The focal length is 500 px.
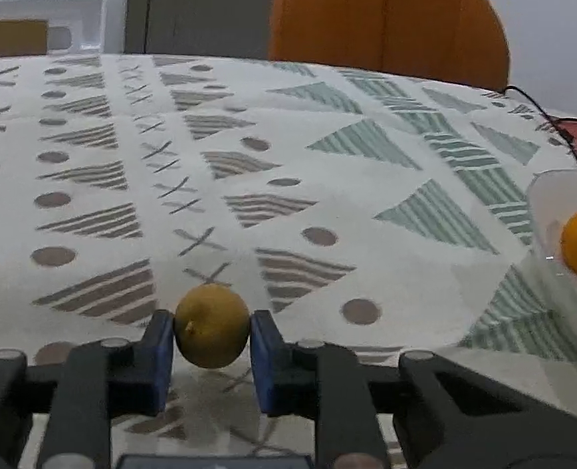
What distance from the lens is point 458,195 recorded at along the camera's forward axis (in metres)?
0.304

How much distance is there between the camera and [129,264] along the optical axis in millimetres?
191

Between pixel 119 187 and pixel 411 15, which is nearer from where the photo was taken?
pixel 119 187

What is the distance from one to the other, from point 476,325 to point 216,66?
1.008 ft

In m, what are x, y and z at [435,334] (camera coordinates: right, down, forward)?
(0.064, 0.043, 0.203)

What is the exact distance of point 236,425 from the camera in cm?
15.4

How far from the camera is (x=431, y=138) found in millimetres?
362

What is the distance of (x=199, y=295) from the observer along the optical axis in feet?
0.469

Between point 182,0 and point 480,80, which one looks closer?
point 480,80

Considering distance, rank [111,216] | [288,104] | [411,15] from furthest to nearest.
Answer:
[411,15], [288,104], [111,216]

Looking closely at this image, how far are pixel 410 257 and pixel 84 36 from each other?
146.3 cm

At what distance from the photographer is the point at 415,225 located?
26.6 centimetres

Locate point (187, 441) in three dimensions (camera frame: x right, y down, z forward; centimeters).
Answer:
(-3.0, 6.6, 14.6)

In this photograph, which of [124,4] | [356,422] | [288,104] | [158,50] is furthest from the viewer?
[158,50]

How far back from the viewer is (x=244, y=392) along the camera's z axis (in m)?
0.165

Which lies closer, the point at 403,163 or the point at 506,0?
the point at 403,163

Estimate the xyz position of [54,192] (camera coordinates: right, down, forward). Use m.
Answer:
(-0.114, -0.020, 0.224)

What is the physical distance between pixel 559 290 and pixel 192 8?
4.975 feet

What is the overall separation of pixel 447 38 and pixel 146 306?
29.87 inches

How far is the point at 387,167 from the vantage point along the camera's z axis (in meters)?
0.312

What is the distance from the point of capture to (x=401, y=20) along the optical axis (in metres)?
0.741

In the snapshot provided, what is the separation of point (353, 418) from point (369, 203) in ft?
0.669

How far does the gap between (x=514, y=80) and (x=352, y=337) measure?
3.731 feet
